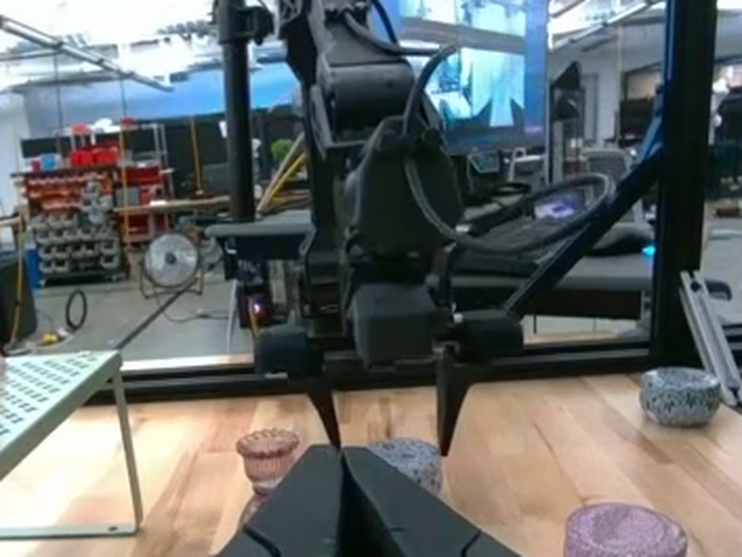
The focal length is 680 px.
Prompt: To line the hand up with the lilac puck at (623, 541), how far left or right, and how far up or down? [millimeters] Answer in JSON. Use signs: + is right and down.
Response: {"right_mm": 182, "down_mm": 171}

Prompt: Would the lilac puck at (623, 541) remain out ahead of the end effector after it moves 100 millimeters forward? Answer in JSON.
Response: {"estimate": true}

